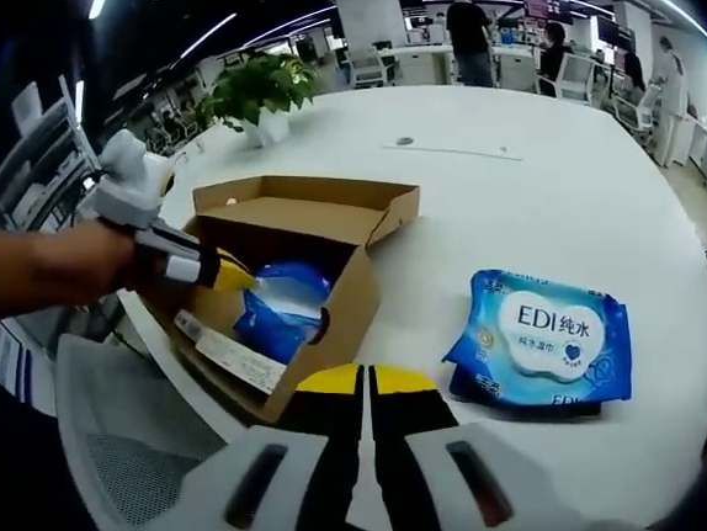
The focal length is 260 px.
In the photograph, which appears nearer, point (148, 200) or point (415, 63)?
point (148, 200)

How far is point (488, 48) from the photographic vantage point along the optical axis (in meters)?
1.603

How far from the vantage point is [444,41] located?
132.95 inches

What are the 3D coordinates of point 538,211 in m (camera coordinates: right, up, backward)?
(0.265, 0.074, -0.296)

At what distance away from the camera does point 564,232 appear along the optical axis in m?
0.261

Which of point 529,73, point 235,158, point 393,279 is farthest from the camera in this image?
point 529,73

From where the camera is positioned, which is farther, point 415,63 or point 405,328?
point 415,63

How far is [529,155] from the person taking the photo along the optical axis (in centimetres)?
38.4

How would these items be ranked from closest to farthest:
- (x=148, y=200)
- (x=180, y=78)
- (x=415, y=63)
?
(x=148, y=200), (x=415, y=63), (x=180, y=78)

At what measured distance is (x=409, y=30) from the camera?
348.2 centimetres

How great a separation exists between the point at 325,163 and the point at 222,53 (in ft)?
21.367

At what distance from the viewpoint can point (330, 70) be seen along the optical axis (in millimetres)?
3900

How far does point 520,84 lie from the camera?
181.9 centimetres

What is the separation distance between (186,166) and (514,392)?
128.8cm

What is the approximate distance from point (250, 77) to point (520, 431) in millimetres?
864

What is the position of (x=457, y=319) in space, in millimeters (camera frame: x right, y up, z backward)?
(103, -55, -240)

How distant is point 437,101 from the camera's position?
0.668 meters

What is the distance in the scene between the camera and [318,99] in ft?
3.366

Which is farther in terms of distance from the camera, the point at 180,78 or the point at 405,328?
the point at 180,78

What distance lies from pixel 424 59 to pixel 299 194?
2.986m

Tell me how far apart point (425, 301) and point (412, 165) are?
11.12 inches

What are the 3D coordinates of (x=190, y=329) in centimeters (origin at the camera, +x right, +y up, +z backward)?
(-20.8, -8.4, -27.8)

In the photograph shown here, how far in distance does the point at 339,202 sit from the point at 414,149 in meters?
0.220
